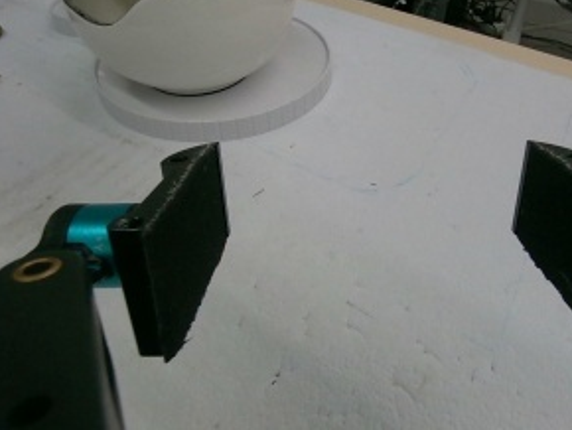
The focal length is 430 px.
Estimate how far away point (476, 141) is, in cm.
27.7
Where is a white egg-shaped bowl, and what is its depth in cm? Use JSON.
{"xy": [196, 36], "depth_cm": 22.6}
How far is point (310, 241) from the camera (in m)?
0.21
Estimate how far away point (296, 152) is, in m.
0.26
